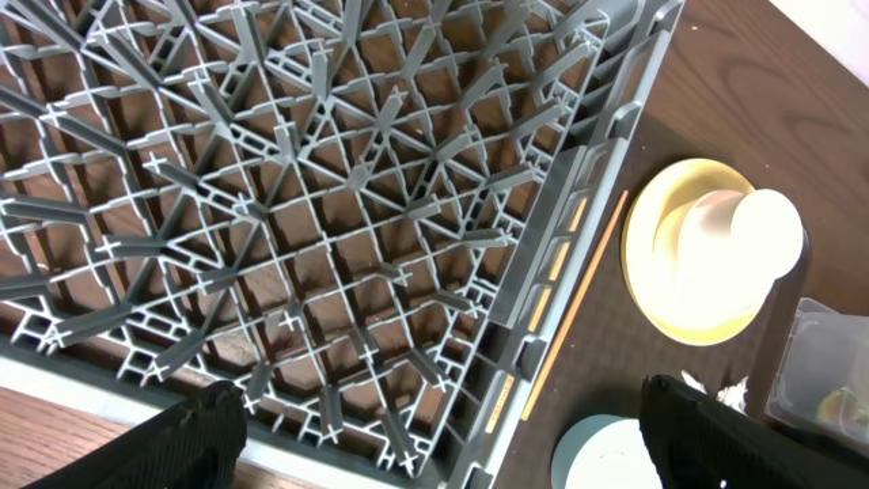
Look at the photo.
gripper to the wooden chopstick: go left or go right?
Right.
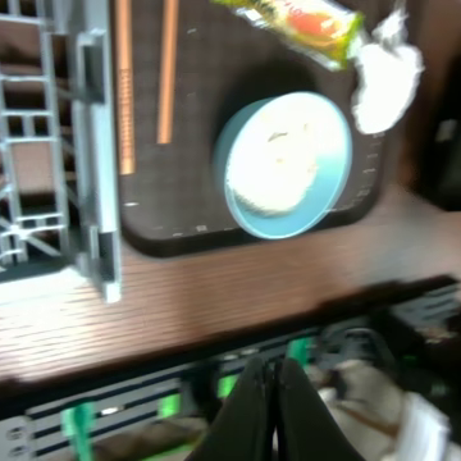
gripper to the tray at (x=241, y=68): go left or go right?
Left.
